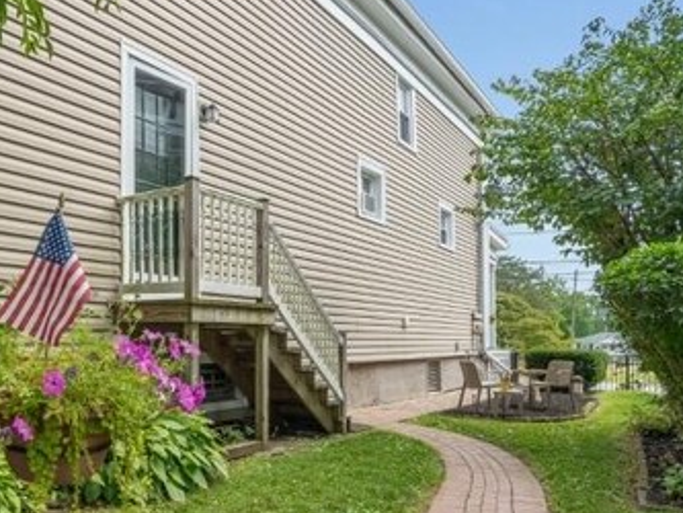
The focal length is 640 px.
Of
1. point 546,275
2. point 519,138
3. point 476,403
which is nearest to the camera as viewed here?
point 519,138

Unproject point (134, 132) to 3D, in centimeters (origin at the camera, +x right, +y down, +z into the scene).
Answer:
(-226, -135, 683)

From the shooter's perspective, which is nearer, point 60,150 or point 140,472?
point 140,472

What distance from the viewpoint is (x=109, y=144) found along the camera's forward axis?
6418 mm

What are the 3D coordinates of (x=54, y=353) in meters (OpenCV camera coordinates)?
(-1.02, 0.34, 2.13)

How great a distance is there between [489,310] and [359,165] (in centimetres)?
926

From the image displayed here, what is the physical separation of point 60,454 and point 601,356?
19.5 metres

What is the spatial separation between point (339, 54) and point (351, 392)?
5726 mm

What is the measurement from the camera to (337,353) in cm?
855

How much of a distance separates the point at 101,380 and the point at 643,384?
62.6 ft

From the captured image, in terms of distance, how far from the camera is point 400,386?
13019 millimetres

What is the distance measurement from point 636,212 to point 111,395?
8.06 m

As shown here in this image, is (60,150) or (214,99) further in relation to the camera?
(214,99)

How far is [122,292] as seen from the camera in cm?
633

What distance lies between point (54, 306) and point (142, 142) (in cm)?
562

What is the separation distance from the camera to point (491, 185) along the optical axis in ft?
33.0

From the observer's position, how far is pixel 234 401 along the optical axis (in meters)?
8.28

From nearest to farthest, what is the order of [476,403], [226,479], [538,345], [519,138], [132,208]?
1. [226,479]
2. [132,208]
3. [519,138]
4. [476,403]
5. [538,345]

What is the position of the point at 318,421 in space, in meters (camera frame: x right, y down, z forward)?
(-0.32, 2.18, 8.39)

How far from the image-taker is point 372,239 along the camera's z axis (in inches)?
477

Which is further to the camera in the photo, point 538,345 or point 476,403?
point 538,345

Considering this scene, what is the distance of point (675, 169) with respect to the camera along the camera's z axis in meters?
8.88

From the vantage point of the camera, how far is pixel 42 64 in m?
5.73
